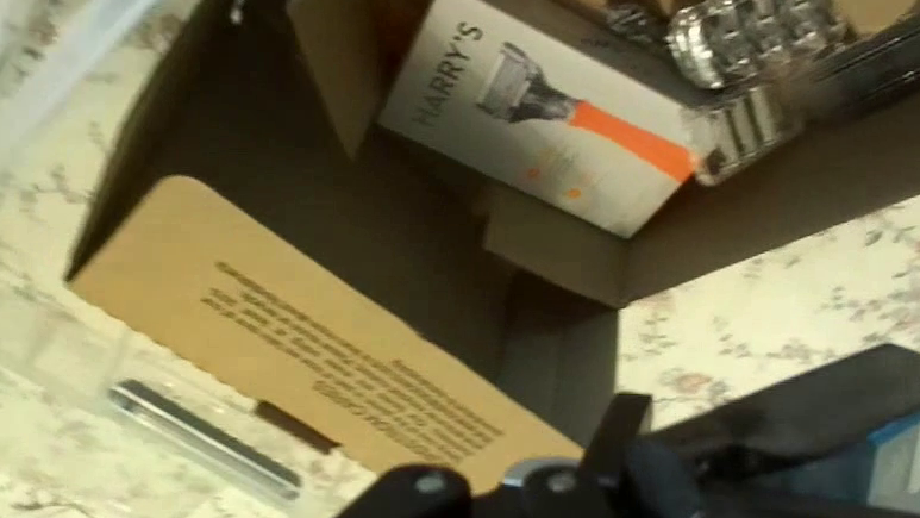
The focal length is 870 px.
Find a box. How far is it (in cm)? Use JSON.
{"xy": [527, 92], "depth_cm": 52.1}
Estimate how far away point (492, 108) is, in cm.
53.5
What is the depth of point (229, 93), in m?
0.521
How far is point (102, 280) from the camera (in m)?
0.401
